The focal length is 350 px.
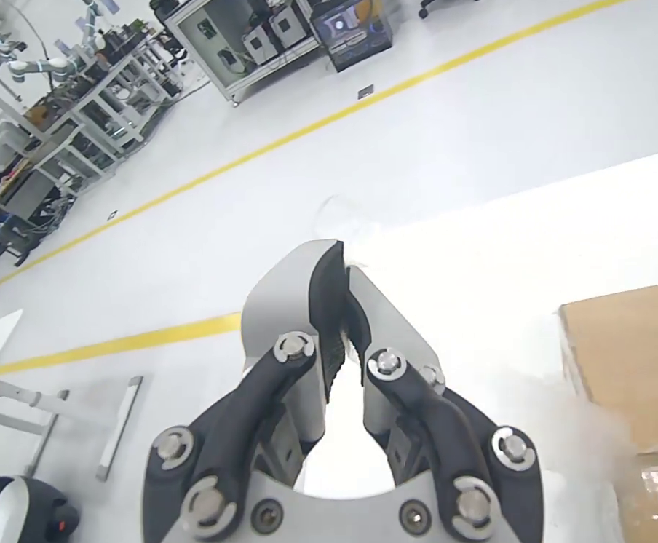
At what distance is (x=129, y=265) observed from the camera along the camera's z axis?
2628 mm

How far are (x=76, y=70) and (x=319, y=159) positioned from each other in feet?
12.779

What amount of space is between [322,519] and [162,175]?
3.769 metres

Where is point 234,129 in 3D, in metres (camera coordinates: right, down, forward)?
(-0.842, -1.261, 3.101)

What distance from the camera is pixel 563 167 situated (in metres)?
1.259

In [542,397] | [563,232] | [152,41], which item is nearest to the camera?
[542,397]

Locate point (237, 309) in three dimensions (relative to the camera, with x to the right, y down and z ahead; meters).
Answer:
(-0.449, 0.189, 1.736)

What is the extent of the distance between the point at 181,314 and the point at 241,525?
2065 mm

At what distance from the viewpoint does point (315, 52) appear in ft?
10.373

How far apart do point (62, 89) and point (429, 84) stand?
14.928ft

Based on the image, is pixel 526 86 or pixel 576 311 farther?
pixel 526 86

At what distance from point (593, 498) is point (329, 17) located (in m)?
2.977

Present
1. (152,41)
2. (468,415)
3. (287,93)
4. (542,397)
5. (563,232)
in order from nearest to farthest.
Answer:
1. (468,415)
2. (542,397)
3. (563,232)
4. (287,93)
5. (152,41)

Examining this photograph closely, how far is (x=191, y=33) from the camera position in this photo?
9.926 ft

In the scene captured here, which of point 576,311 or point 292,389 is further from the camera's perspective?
point 576,311

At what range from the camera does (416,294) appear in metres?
0.551

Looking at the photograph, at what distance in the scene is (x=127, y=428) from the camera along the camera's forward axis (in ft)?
5.367

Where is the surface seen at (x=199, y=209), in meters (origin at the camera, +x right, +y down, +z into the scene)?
(-0.938, -0.452, 2.561)

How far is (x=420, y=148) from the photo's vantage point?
1718mm

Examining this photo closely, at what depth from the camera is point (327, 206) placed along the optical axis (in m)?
1.837

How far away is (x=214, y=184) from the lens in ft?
8.761

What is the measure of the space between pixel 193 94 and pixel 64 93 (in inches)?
59.25

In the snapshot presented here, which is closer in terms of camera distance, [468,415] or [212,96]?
[468,415]
